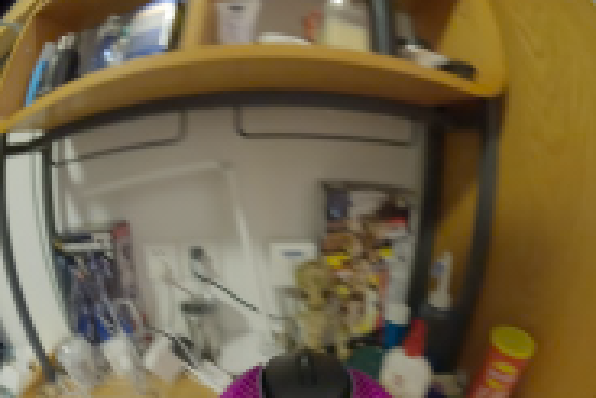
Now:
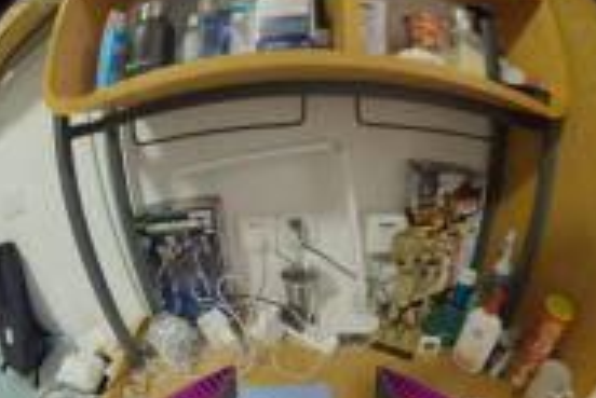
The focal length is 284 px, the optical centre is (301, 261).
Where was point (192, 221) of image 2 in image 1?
[95, 243]
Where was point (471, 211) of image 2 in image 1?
[398, 236]
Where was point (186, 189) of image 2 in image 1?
[99, 212]
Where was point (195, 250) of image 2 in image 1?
[99, 273]
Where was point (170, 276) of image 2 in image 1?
[81, 298]
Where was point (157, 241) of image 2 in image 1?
[68, 260]
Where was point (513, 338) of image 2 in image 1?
[460, 383]
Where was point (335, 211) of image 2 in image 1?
[239, 240]
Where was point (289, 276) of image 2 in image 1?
[190, 309]
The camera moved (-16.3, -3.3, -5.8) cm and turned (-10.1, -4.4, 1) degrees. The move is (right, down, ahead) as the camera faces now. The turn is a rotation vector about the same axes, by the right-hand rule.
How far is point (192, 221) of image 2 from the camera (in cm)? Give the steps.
In image 1: (95, 243)
Lens distortion: too large to triangulate
Depth by eye ≈ 53.6 cm
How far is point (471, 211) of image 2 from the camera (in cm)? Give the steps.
In image 1: (398, 236)
Lens distortion: too large to triangulate
Depth by eye ≈ 56.8 cm
